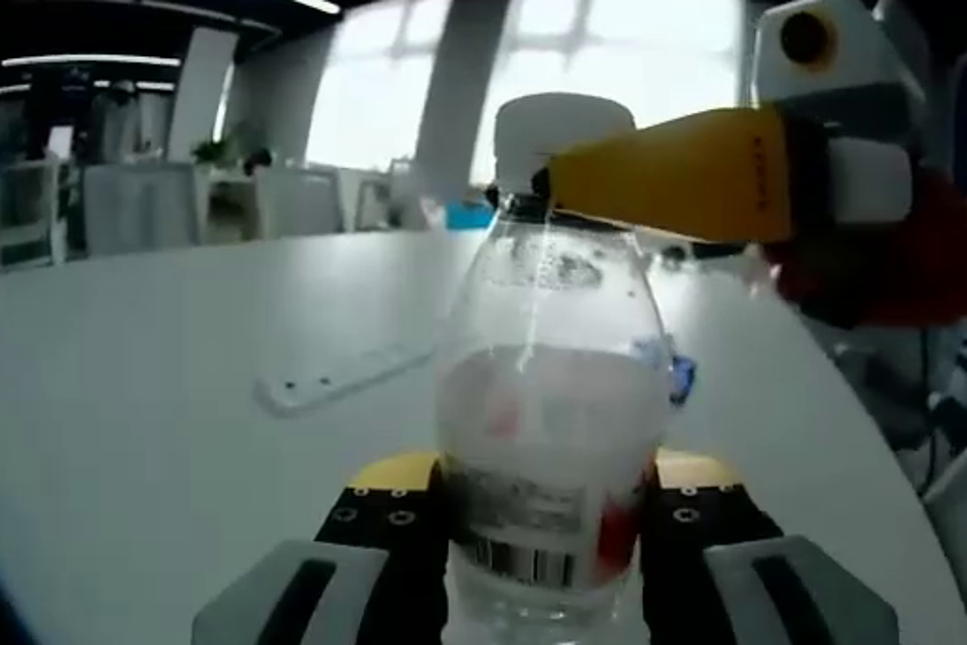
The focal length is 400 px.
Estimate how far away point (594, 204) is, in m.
0.07
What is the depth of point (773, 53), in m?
0.13
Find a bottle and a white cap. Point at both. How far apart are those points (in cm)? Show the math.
Bottle: at (553, 355), depth ≈ 7.4 cm
White cap: at (540, 127), depth ≈ 7.9 cm
Gap across the image ≈ 4.6 cm
Depth gap = 7.9 − 7.4 = 0.5 cm
Total distance = √(gap across the image² + depth gap²) = √(4.6² + 0.5²) = 4.6 cm
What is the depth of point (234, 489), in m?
0.17
